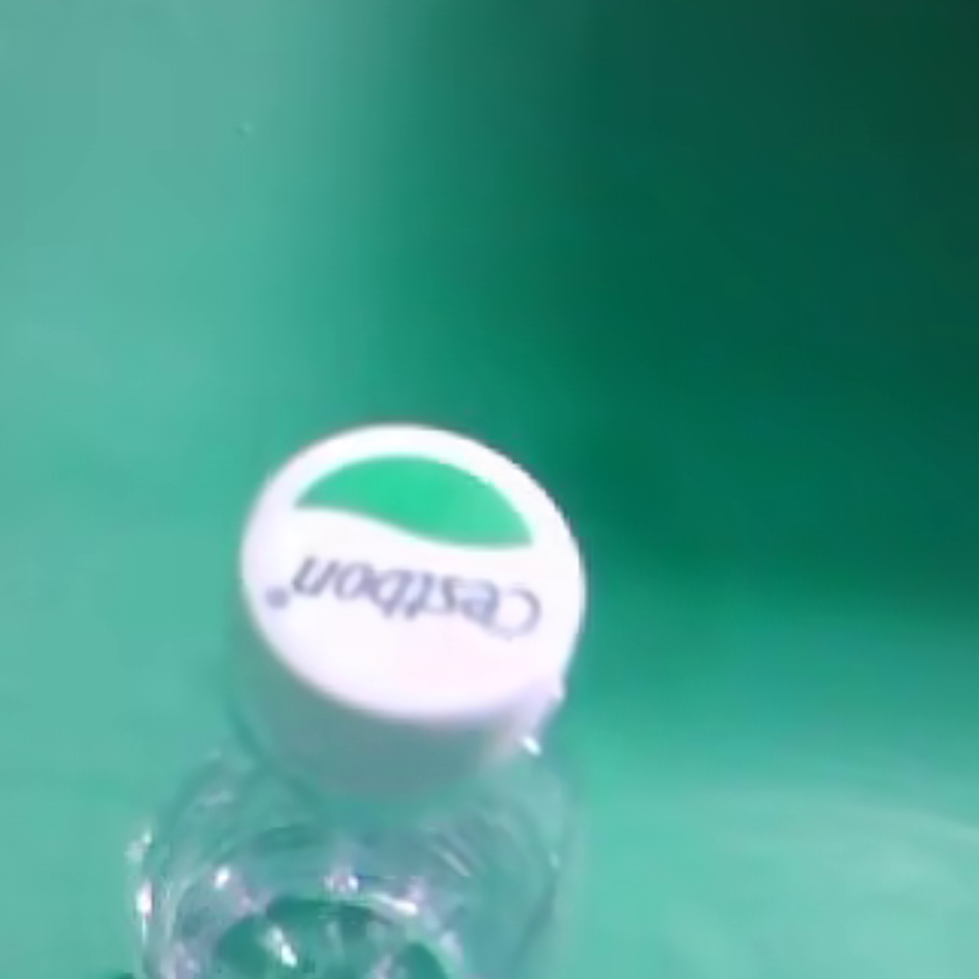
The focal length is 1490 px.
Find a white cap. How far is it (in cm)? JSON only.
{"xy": [410, 574], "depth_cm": 12.6}
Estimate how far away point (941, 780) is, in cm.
33.3
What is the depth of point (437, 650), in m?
0.123
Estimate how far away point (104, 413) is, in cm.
37.1
